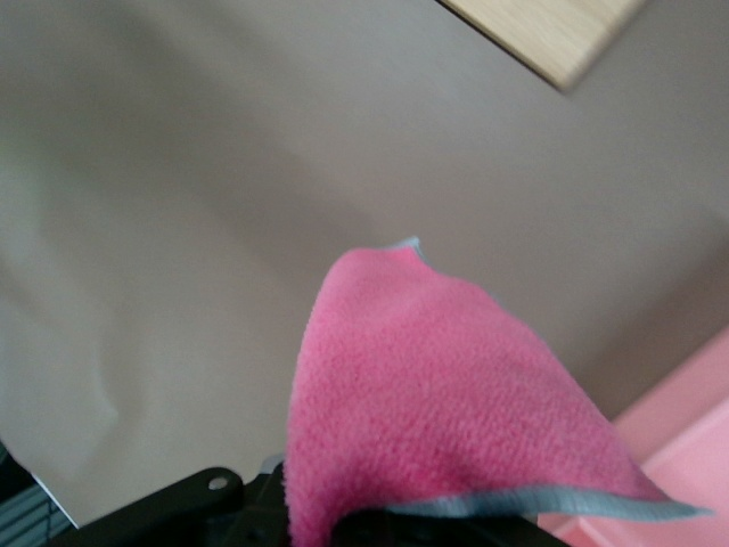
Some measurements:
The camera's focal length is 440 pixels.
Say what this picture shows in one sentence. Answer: A pink fuzzy cloth with a pale blue edge is draped over a black gripper in front of a plain greyish-beige surface.
Estimate the true distance between the cloth at pixel (432, 399) and pixel (415, 521). [cm] A rough figure will do. Say it as you would aloud. Answer: Three centimetres
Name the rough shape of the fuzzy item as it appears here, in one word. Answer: Triangular
Please tell me whether pixel (262, 486) or pixel (72, 419) is farther from the camera. Answer: Pixel (72, 419)
Does the cloth at pixel (432, 399) or pixel (195, 368) sit farther from the camera? Answer: Pixel (195, 368)
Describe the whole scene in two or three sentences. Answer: A fuzzy pink cloth with light blue edging hangs on a black gripper at the bottom of the view. Behind it is a smooth greyish-beige surface with soft shadows. Part of a light wood-coloured object shows at the top, and something pale pink is at the lower right.
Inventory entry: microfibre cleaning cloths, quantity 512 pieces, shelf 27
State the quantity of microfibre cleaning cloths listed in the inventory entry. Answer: 512 pieces
